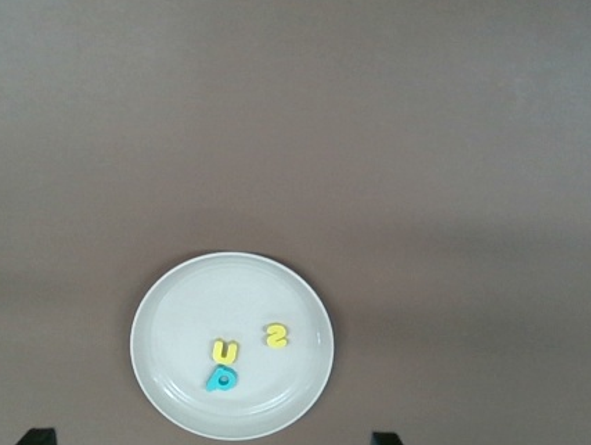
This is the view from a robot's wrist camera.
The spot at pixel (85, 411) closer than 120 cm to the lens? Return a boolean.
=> True
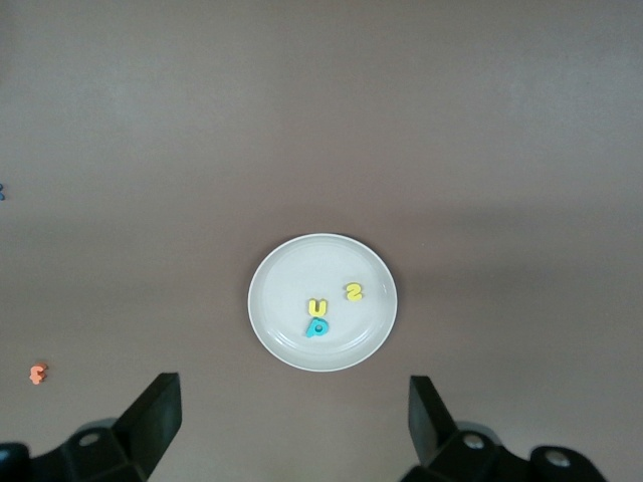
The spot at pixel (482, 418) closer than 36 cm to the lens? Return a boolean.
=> False
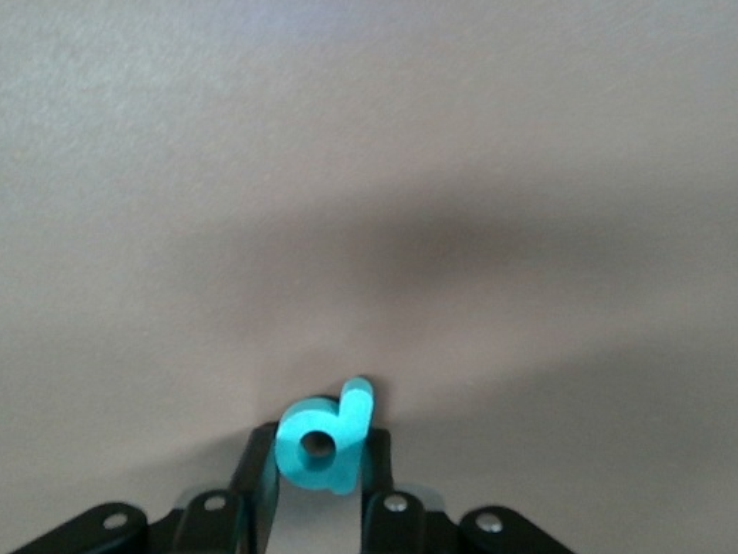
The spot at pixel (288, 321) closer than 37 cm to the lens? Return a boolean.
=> True
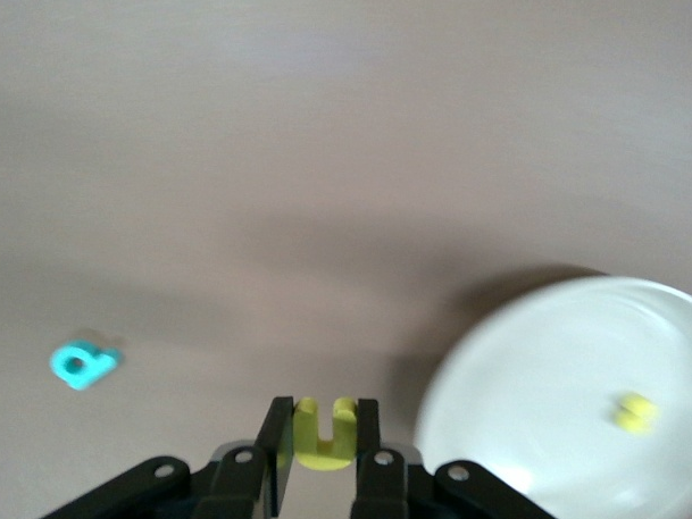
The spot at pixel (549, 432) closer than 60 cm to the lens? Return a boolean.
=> True
